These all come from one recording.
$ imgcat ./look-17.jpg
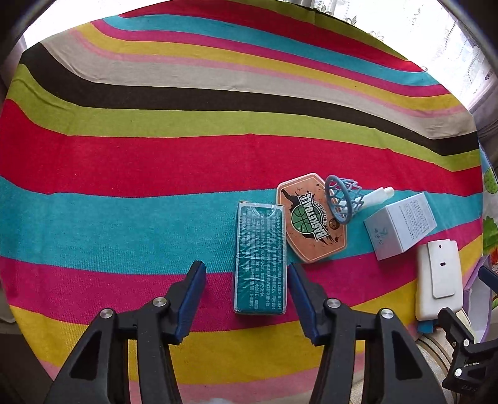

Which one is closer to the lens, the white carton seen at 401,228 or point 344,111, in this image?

The white carton seen at 401,228

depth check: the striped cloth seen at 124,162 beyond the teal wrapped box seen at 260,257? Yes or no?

Yes

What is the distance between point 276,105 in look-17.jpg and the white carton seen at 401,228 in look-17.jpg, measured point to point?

Around 0.196 m

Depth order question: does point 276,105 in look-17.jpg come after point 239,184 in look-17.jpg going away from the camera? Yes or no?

Yes

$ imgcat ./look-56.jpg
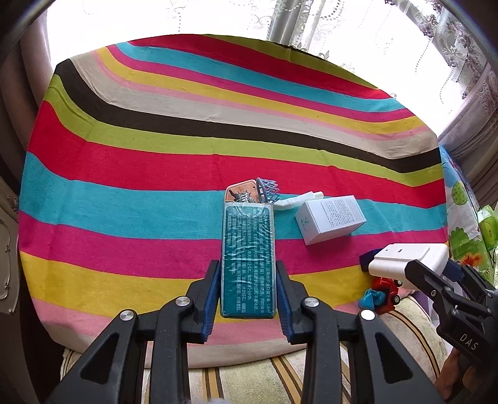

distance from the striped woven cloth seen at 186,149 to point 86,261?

Around 0.202 m

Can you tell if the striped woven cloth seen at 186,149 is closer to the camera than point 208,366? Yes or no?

No

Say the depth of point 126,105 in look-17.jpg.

Around 0.162 m

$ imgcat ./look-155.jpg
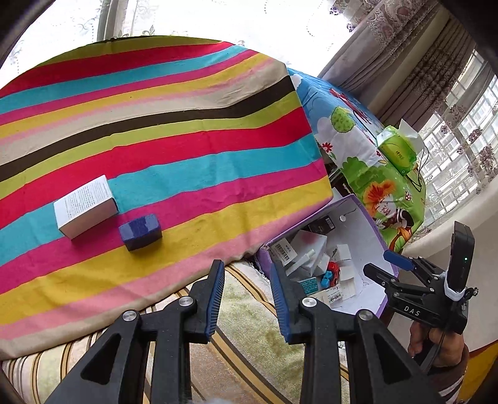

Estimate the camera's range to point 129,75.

Around 0.344 m

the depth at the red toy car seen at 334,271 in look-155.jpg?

Around 0.382 m

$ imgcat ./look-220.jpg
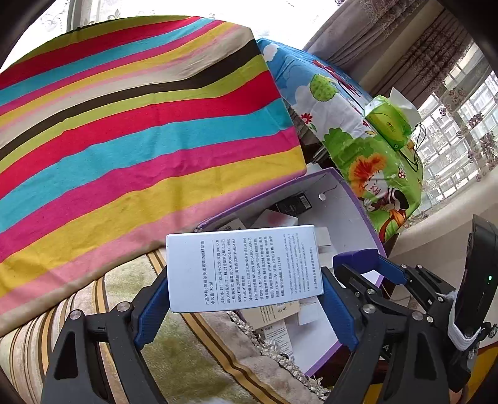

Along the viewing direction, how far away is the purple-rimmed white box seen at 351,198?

Around 0.349 m

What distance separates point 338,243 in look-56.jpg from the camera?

Around 0.229 m

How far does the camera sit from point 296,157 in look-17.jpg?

Around 0.180 m

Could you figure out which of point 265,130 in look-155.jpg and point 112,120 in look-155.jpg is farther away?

Point 265,130 in look-155.jpg

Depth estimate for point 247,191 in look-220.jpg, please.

Around 0.259 m

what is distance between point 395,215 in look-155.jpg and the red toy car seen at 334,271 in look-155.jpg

Around 0.262 m

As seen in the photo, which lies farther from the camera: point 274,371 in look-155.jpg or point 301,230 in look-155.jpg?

Point 301,230 in look-155.jpg

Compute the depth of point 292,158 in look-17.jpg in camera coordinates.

Around 0.179 m

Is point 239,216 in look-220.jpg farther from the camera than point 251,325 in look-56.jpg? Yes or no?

Yes

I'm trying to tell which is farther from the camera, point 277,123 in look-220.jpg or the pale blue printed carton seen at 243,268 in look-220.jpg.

Point 277,123 in look-220.jpg

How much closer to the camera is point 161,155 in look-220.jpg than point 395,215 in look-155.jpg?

0.186 m

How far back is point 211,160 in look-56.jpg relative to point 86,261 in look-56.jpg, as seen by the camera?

Around 0.119 m

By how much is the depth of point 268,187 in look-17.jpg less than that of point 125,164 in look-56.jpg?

0.054 m

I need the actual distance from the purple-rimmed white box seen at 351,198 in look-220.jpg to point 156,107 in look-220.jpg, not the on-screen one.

Around 0.412 m

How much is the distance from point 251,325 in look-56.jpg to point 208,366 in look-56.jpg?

Around 0.061 m

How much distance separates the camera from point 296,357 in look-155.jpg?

Around 0.128 m

